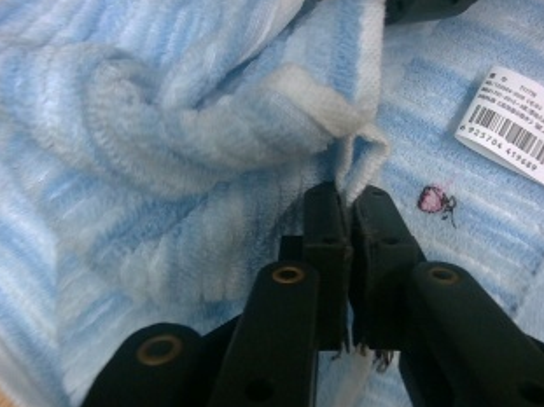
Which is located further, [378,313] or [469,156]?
[469,156]

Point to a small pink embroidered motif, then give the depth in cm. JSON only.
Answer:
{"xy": [431, 201], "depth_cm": 11.5}

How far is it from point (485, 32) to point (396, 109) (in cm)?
4.0

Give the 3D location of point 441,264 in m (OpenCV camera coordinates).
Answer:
(0.034, 0.012, 0.072)

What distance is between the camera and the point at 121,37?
4.63 inches

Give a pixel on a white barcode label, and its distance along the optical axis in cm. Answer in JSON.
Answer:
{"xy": [534, 135], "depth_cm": 10.4}

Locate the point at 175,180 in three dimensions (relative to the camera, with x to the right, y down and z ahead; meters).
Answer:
(-0.024, -0.006, 0.100)

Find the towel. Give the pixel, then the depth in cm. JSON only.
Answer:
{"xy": [137, 107], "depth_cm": 9.6}

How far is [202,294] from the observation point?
0.103 metres

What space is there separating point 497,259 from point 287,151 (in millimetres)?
75

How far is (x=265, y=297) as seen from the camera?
6.6cm

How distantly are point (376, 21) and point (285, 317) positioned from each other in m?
0.062

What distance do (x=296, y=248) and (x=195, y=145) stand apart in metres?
0.034

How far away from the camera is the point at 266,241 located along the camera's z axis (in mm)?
102

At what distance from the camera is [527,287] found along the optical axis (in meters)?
0.107

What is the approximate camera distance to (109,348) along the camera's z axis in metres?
0.112

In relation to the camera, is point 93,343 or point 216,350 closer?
point 216,350

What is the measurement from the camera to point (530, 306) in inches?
4.18

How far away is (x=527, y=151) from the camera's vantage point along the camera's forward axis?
10.4 cm

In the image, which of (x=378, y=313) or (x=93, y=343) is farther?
(x=93, y=343)
